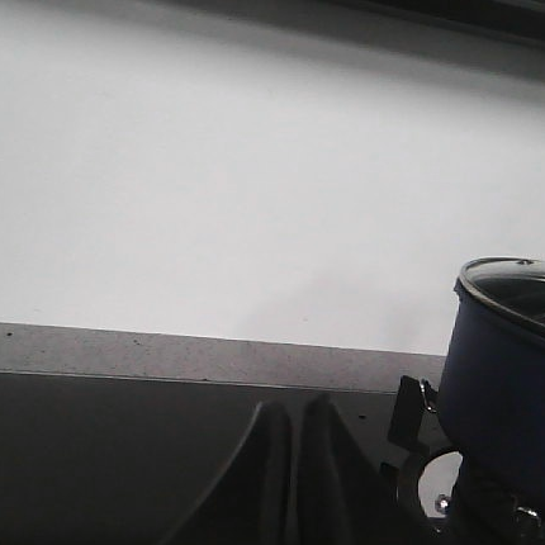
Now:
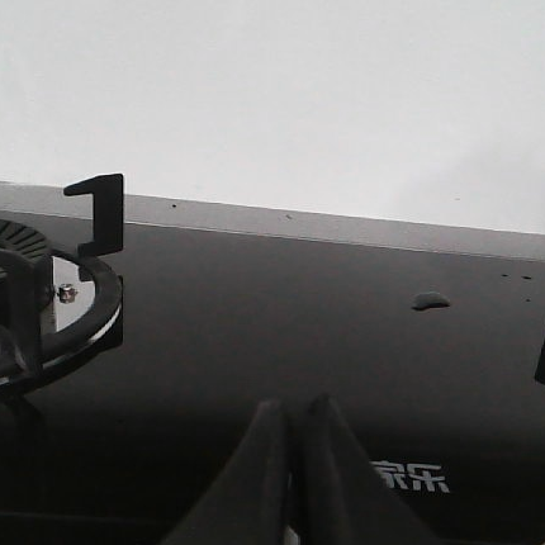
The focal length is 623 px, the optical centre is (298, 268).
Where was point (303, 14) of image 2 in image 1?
[149, 149]
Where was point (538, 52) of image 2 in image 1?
[373, 190]
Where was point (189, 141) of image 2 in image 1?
[27, 267]
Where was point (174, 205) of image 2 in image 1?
[9, 333]
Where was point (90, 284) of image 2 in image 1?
out of view
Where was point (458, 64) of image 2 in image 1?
[301, 198]
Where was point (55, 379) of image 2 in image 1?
out of view
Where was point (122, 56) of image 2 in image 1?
out of view
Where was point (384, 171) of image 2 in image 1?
[234, 295]
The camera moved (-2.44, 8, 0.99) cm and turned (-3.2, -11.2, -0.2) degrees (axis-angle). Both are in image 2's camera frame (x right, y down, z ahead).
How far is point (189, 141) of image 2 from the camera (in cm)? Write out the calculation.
Same point in image 1: (27, 267)
Lens distortion: small
Without the rotation = (27, 267) rotated by (3.2, 11.2, 0.2) degrees = (162, 233)
Parallax in y = 233 - 141 = 92 px
Pixels from centre = 233 - 268 = -35 px
Depth = (focal length * move down - pixels from centre * move ahead) / parallax = (623 * 8 - (-35) * 0.99) / 92 = (4984 - (-34.65)) / 92 = 5018.65 / 92 = 54.6 cm
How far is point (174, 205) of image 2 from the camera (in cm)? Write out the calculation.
Same point in image 1: (9, 333)
Lens distortion: small
Without the rotation = (9, 333) rotated by (3.2, 11.2, 0.2) degrees = (147, 294)
Parallax in y = 294 - 205 = 89 px
Pixels from centre = 294 - 268 = 26 px
Depth = (focal length * move down - pixels from centre * move ahead) / parallax = (623 * 8 - 26 * 0.99) / 89 = (4984 - 25.74) / 89 = 4958.26 / 89 = 55.7 cm
